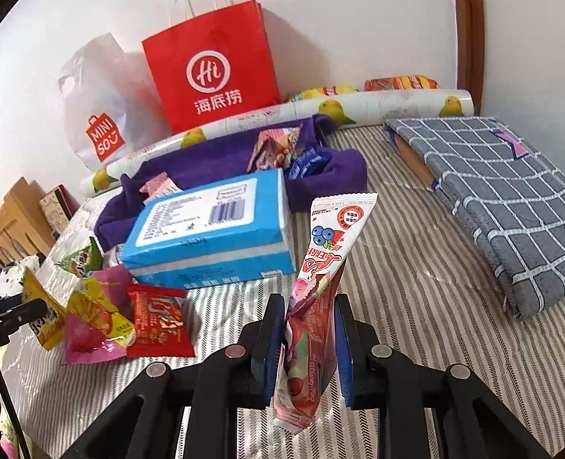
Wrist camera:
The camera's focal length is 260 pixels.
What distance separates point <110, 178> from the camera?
~47.0cm
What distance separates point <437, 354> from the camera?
~14.0cm
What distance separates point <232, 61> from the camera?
~39.6cm
